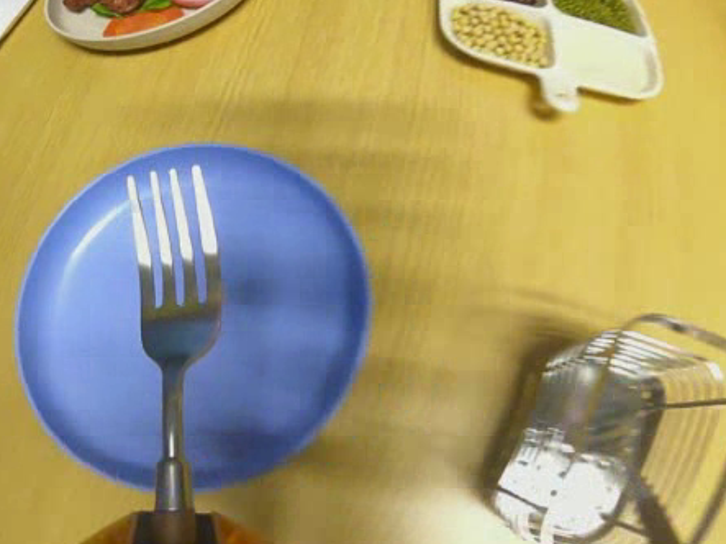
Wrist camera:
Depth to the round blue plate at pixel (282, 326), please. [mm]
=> 277 millimetres
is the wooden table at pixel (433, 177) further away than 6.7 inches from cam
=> yes
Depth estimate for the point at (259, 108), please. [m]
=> 0.335 metres
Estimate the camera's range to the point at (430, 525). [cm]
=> 23.9 centimetres
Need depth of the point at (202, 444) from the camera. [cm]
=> 25.5 centimetres
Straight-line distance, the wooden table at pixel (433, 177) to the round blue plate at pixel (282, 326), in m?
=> 0.130 metres
